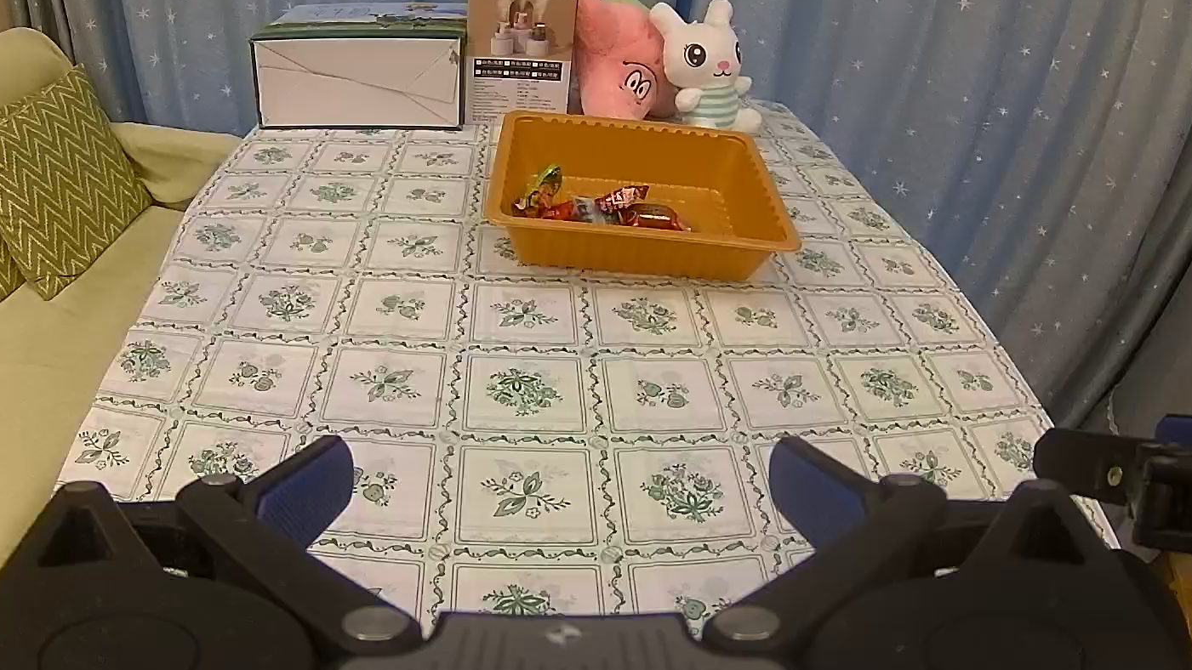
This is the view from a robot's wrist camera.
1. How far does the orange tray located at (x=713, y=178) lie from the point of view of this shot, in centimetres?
I'd estimate 68.8 cm.
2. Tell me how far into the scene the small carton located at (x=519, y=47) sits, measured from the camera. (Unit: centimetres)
Close to 74.2 cm.
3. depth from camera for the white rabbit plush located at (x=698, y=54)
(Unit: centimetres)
74.1 cm, roughly.
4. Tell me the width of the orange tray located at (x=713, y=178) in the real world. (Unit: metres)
0.273 m or so.
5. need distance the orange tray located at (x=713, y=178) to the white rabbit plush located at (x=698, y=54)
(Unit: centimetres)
I'd say 17.6 cm.
